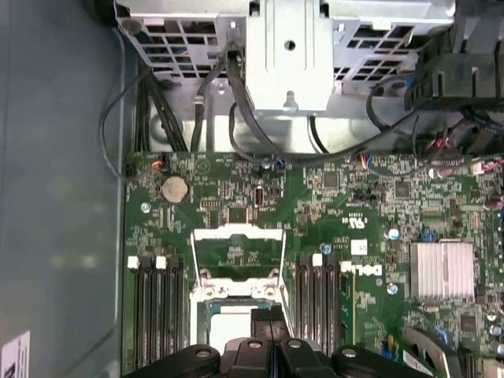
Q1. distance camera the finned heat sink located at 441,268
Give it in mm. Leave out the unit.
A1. 238

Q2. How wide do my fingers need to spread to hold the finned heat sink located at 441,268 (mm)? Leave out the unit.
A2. 47

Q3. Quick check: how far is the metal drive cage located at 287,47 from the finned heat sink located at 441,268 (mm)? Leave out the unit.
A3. 199

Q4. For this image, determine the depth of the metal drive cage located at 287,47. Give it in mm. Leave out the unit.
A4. 174

